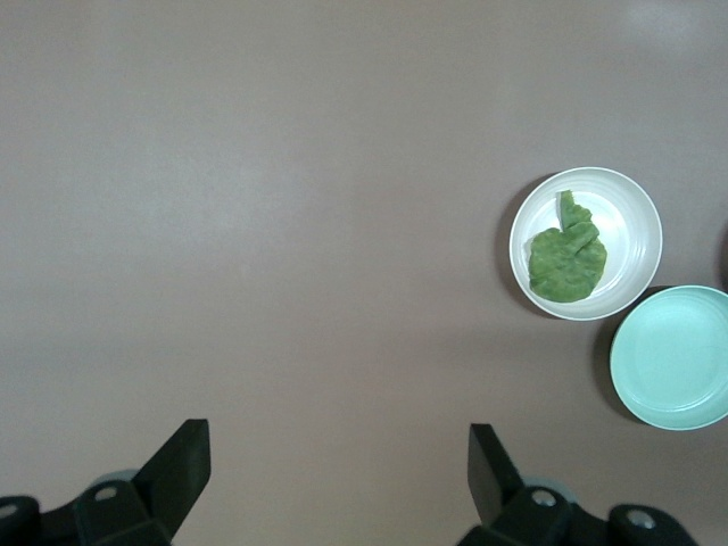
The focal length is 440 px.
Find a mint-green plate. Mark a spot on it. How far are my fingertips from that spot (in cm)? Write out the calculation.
Where the fingertips would meet: pixel (339, 444), depth ~ 16.4 cm
Mint-green plate: pixel (671, 344), depth ~ 59.6 cm
Ahead = object depth - fingertip depth = 59.6 - 16.4 = 43.2 cm
Right of the fingertips ~ 42.5 cm
Down from the fingertips ~ 2.8 cm
Distance = sqrt(ahead**2 + right**2 + down**2) = sqrt(43.2**2 + 42.5**2 + 2.8**2) = 60.7 cm
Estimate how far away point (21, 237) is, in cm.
58.7
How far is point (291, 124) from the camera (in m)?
0.572
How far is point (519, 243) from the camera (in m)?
0.575
